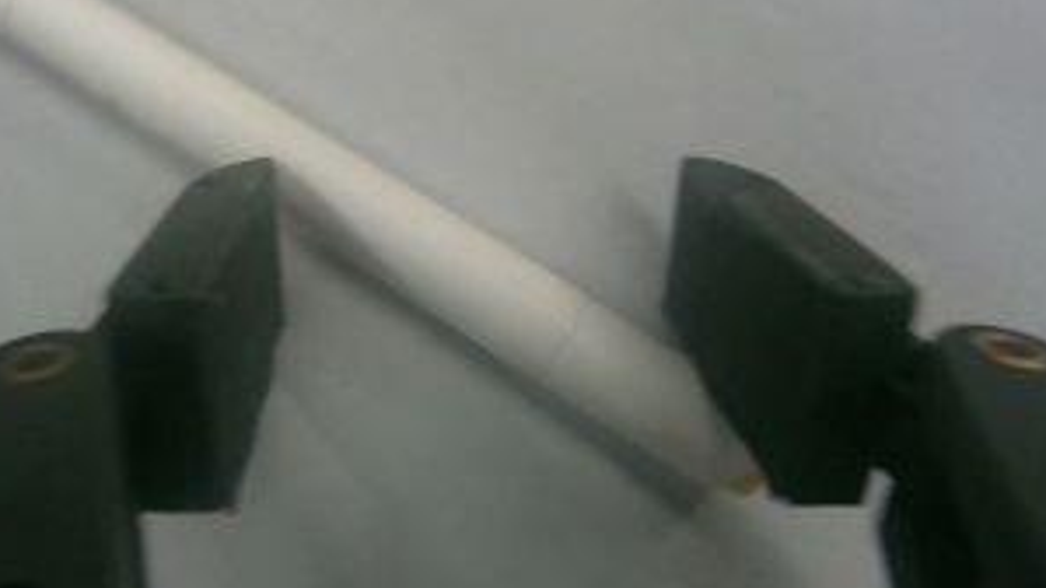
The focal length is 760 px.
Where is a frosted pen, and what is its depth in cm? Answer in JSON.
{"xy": [575, 348], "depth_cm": 9.8}
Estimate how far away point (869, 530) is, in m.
0.10
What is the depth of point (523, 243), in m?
0.11
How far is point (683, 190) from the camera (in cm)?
9.0
